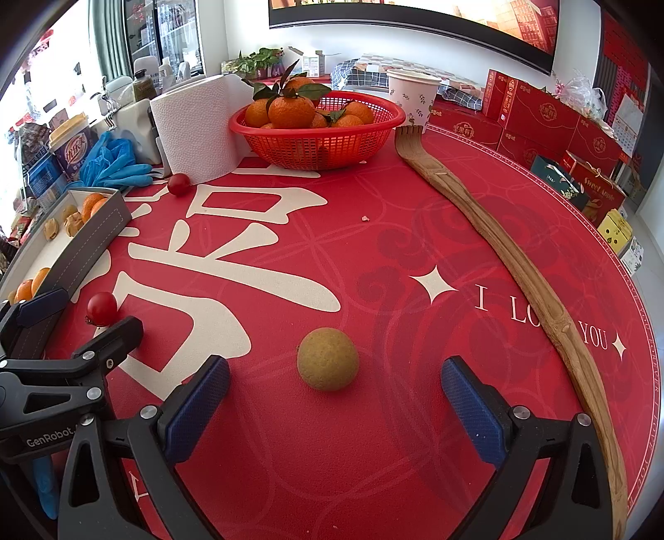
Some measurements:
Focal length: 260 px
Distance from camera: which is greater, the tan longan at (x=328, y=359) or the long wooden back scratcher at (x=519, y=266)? the long wooden back scratcher
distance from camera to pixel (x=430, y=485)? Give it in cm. around 7.9 cm
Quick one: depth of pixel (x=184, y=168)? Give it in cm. around 19.6 cm
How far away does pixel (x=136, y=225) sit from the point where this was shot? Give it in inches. around 7.1 in
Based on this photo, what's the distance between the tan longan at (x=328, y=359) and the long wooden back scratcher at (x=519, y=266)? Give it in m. around 0.141 m
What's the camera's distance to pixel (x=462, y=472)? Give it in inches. around 3.2 in
